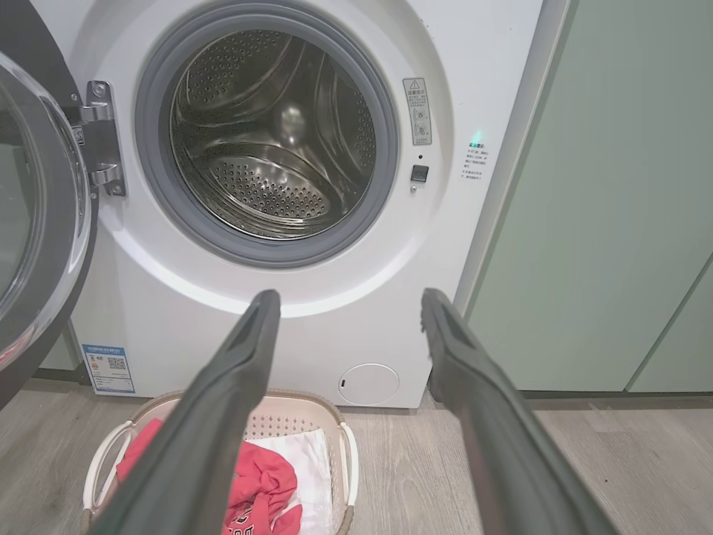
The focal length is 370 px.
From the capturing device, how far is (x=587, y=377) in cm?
73.4

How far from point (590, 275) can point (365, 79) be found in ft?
1.572

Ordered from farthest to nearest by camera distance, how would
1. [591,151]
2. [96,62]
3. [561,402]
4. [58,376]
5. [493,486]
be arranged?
[561,402]
[58,376]
[591,151]
[96,62]
[493,486]

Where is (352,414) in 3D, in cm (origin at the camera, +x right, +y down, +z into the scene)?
(-0.8, 28.9, 73.4)

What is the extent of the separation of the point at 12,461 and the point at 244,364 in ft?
2.533

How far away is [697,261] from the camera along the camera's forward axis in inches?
24.25

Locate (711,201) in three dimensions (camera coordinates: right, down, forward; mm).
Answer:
(572, -105, 558)

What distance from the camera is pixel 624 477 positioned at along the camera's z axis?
0.682m

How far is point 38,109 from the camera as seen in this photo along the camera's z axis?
29.1 centimetres

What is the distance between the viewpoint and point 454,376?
81 millimetres

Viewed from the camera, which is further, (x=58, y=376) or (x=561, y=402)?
(x=561, y=402)

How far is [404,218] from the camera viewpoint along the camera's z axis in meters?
0.537

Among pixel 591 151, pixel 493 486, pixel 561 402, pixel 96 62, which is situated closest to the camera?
pixel 493 486

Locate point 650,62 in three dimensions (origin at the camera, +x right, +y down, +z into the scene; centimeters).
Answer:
(37.9, -26.4, 44.2)

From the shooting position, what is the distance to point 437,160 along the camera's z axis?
49.5 cm

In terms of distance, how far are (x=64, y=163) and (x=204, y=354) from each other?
1.239 ft

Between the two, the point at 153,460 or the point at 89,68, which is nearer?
the point at 153,460

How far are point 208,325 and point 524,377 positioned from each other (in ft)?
1.941

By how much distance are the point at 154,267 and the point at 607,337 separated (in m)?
0.794

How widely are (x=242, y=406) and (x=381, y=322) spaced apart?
0.537 m

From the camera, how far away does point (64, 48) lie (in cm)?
38.8

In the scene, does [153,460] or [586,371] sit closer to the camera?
[153,460]

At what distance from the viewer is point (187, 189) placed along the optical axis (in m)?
0.518
